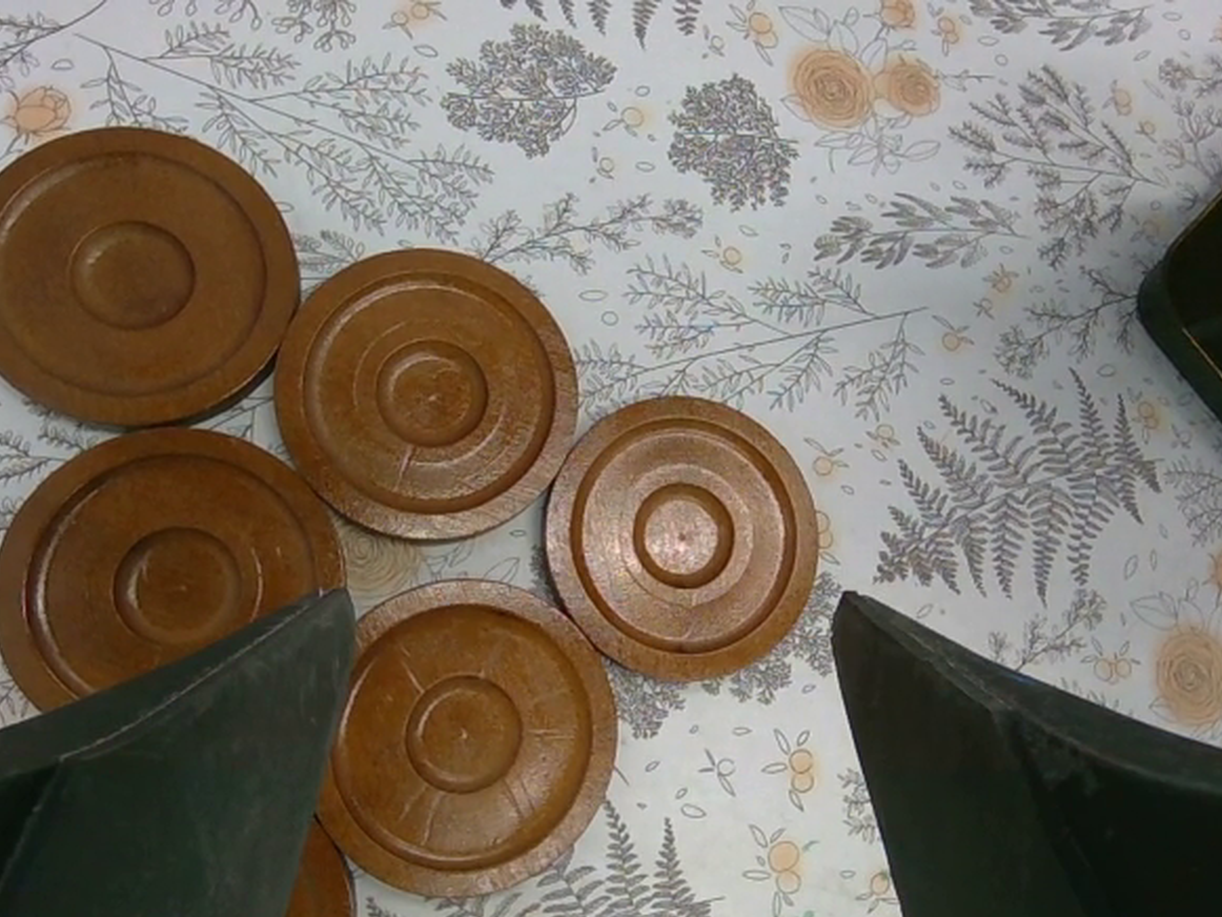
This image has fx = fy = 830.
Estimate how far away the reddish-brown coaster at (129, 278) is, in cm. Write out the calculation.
Real size ≈ 10.7 cm
Edges: (127, 129), (127, 425)
Apparent size = 425 − 129 = 296 px
Distance from the camera = focal length × real size / apparent size = 830 × 10.7 / 296 = 30.0 cm
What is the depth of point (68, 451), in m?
0.282
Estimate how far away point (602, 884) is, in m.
0.302
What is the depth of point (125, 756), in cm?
7.8
